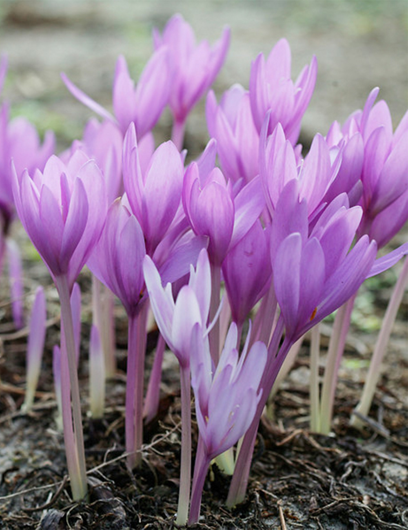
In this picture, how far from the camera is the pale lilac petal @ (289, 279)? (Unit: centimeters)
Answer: Close to 47.5 centimeters.
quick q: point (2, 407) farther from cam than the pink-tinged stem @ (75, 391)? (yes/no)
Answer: Yes
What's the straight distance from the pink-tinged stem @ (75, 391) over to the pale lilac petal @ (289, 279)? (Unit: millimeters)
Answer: 120 millimeters or so.
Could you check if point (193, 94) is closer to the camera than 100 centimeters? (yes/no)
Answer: Yes
